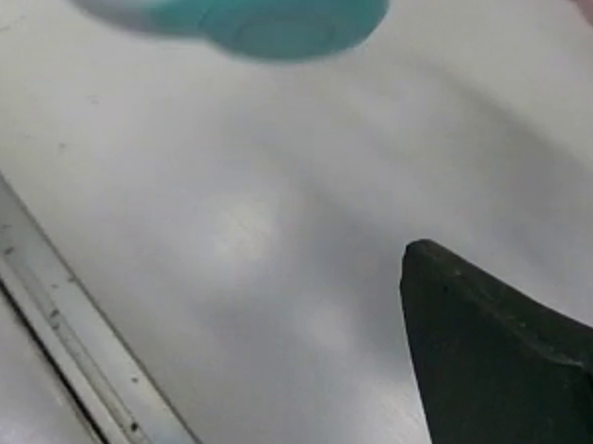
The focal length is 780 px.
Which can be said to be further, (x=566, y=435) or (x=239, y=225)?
(x=239, y=225)

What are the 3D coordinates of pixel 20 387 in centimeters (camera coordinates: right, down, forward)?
(-16.0, 9.6, 44.5)

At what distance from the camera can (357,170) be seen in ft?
1.530

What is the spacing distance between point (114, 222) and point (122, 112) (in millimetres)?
83

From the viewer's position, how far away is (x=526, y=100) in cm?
46.2

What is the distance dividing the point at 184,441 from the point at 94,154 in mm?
201

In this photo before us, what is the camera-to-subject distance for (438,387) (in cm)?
13.3

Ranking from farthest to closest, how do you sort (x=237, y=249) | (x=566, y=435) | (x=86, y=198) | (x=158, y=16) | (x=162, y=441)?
(x=86, y=198) > (x=237, y=249) > (x=162, y=441) > (x=158, y=16) > (x=566, y=435)

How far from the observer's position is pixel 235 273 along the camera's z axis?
1.491 feet

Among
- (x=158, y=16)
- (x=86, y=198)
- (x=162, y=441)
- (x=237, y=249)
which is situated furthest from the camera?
(x=86, y=198)

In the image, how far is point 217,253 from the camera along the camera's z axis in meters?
0.462

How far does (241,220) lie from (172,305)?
0.213 feet

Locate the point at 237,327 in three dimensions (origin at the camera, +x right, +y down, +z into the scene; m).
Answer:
(-0.034, 0.058, 0.440)

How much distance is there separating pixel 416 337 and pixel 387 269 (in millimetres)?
292

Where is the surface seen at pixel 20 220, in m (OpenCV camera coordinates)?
(-0.183, -0.001, 0.505)

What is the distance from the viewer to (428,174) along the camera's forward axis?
455 millimetres

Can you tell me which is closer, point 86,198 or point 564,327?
point 564,327

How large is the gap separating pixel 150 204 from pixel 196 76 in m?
0.098

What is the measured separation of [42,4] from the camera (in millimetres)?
588

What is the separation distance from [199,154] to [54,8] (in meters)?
0.198

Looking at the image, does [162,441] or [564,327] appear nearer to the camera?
[564,327]

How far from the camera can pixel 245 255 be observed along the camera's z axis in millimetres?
458

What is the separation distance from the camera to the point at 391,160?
0.464 m
